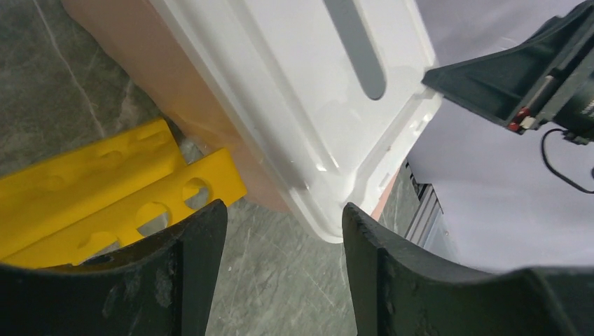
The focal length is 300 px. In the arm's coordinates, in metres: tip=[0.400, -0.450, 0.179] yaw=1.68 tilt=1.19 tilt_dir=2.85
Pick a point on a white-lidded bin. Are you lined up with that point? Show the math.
White-lidded bin: at (330, 106)
Where the gripper would land if lowered straight down: (159, 206)
Error right in the picture ≈ 0.037 m
Error up in the picture ≈ 0.059 m
Picture right, in the arm's axes = (cos(yaw), sin(yaw)) = (cos(1.68), sin(1.68)) = (-0.109, 0.994)
Picture up, in the arm's axes = (-sin(yaw), cos(yaw)) = (-0.994, -0.109)
Move = error right * picture right + error up * picture up = 0.037 * (-0.109, 0.994) + 0.059 * (-0.994, -0.109) = (-0.063, 0.030) m
Goal = tip + move = (0.400, -0.450) + (-0.063, 0.030) = (0.337, -0.420) m
Length of the move = sqrt((-0.063)^2 + 0.030^2) = 0.070 m
Lined up (within 0.02 m)? 0.070 >= 0.02, so no
